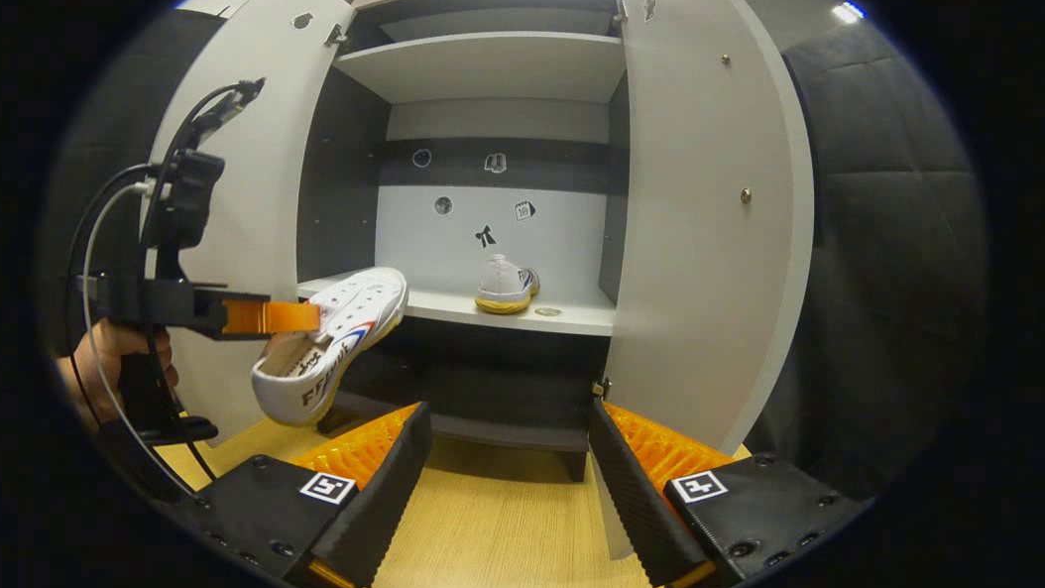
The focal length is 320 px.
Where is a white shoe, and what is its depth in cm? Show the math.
Location: (507, 284)
Edges: (481, 275), (530, 301)
Span in the image = √((530 − 481)² + (301 − 275)²) = 55 px
Physical span ≈ 6.9 cm
Distance from the camera = focal length × physical span ÷ span in the image = 320 × 6.9 ÷ 55 = 40.1 cm
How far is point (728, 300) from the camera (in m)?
0.136
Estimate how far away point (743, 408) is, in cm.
10.4
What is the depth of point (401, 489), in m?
0.083
